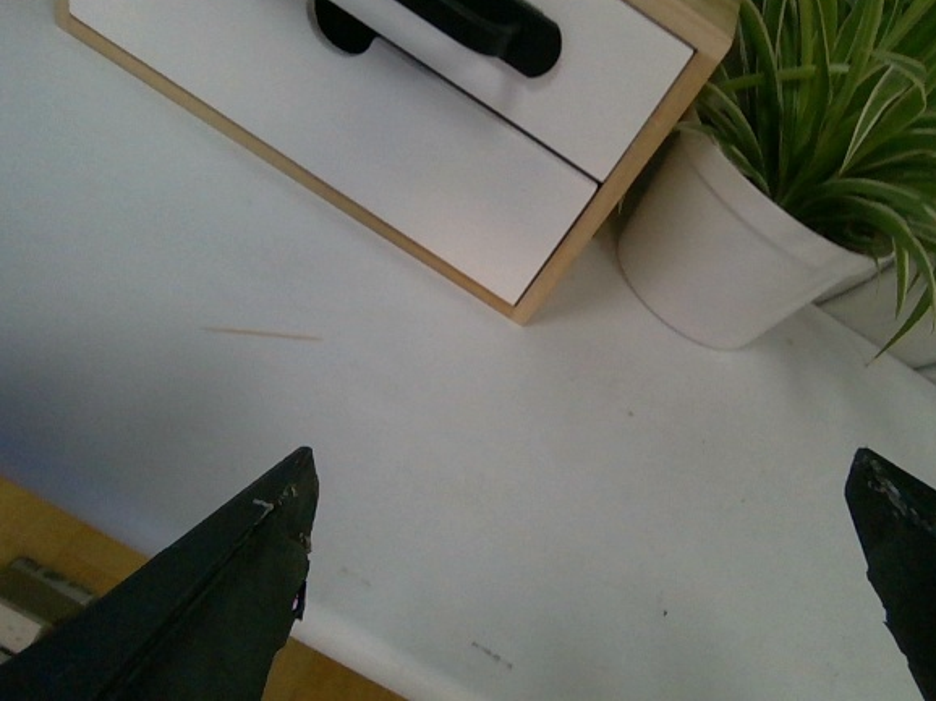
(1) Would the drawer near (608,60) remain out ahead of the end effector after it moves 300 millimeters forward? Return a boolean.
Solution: False
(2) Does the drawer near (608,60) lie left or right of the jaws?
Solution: The answer is right.
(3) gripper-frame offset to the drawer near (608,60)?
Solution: Move 33 millimeters right, 24 millimeters up and 247 millimeters forward.
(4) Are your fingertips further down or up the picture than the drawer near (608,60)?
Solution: The fingertips are further down in the picture.
